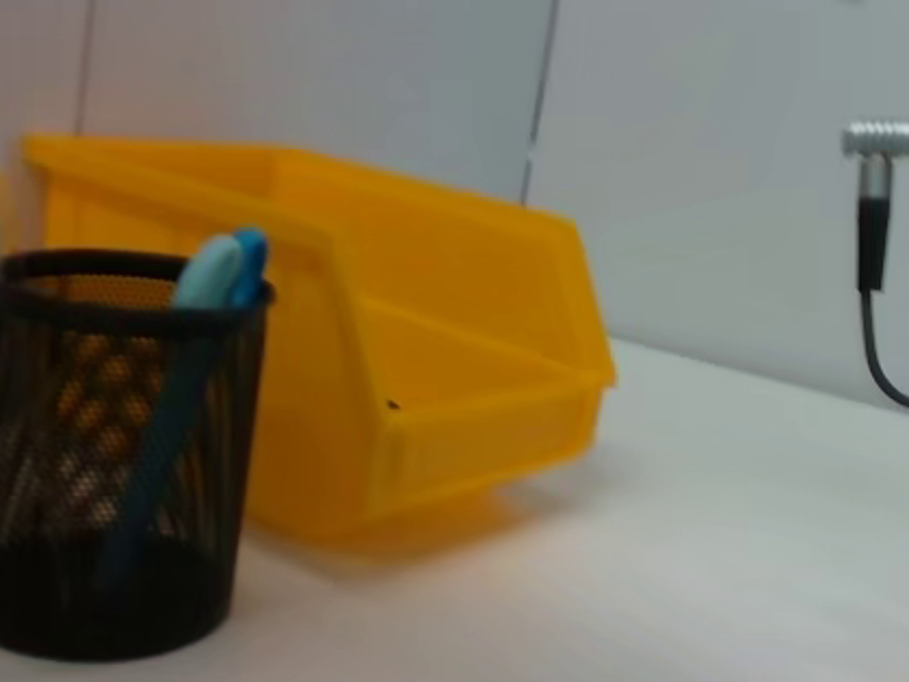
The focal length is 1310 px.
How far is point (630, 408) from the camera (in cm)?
74.5
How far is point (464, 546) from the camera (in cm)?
50.9
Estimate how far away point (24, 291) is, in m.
0.363
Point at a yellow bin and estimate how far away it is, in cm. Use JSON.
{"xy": [416, 360], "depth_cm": 59.6}
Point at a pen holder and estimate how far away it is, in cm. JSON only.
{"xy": [111, 468], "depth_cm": 37.3}
